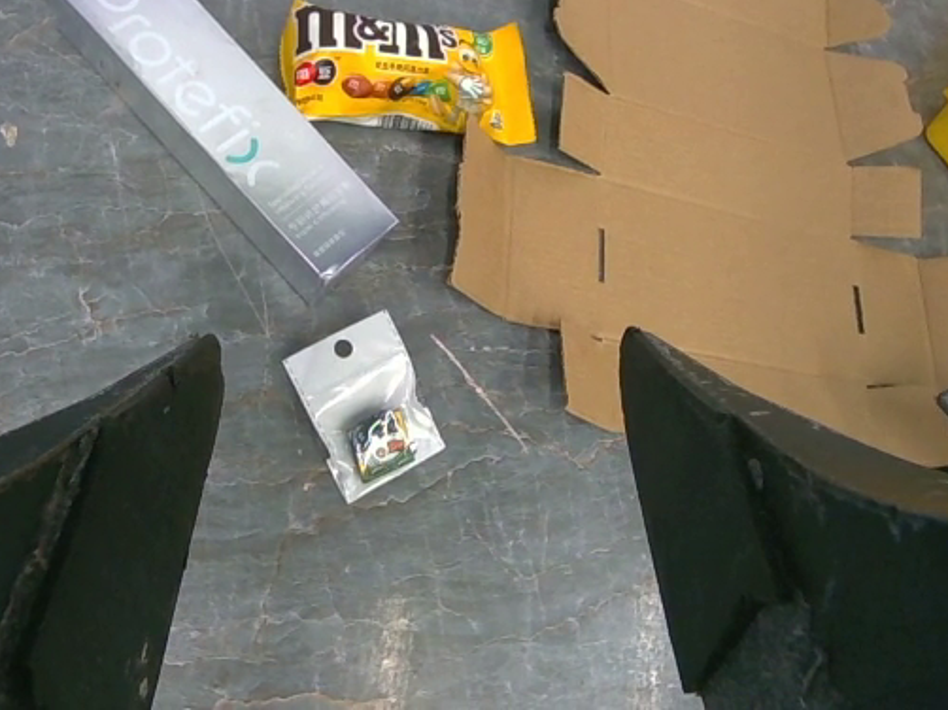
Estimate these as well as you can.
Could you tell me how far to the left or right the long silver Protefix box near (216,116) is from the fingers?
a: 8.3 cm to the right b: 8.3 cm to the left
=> b
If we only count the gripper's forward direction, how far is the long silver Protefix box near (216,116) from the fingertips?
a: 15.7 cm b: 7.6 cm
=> a
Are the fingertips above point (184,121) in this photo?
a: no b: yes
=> a
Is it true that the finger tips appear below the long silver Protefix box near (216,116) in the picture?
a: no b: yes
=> b
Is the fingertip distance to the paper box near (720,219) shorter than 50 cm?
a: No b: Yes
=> b
